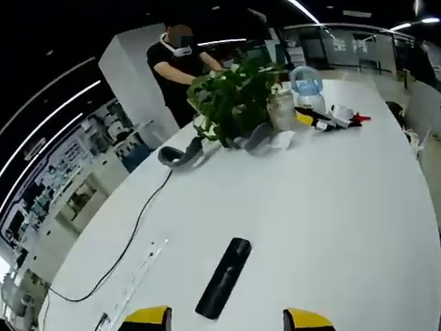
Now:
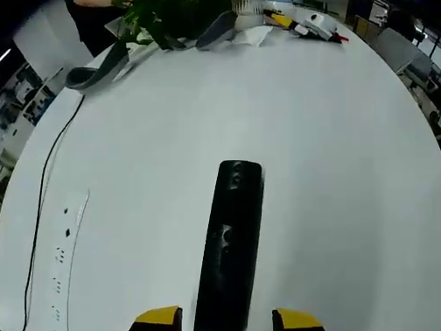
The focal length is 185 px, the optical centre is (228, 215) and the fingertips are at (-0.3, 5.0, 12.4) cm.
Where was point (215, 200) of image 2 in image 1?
[227, 252]
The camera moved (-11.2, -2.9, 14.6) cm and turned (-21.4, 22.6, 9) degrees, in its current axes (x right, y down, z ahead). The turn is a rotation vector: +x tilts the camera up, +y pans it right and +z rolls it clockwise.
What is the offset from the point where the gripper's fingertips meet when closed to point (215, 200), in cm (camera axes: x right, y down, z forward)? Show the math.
Same point in image 1: (227, 252)
Lens distortion: small
With the camera's turn undone = (227, 252) rotated by (21.4, -22.6, -9) degrees = (150, 187)
Parallax in x = 150 - 215 = -65 px
Pixels from centre = 150 - 228 = -78 px
Depth = (focal length * move right - pixels from centre * move ahead) / parallax = (185 * (-11.2) - (-78) * 14.6) / (-65) = (-2072 - (-1138.8)) / (-65) = -933.2 / (-65) = 14.4 cm
Right of the camera = (x - centre x) * depth / focal length = (215 - 228) * 14.4 / 185 = -1.0 cm
Down from the camera = (y - centre y) * depth / focal length = (200 - 215) * 14.4 / 185 = -1.2 cm
Offset = (right, down, depth) - fingertips = (-1.0, -1.2, 14.4) - (-0.3, 5.0, 12.4) = (-0.7, -6.2, 2.0) cm
Would the fingertips close on that exact spot? no
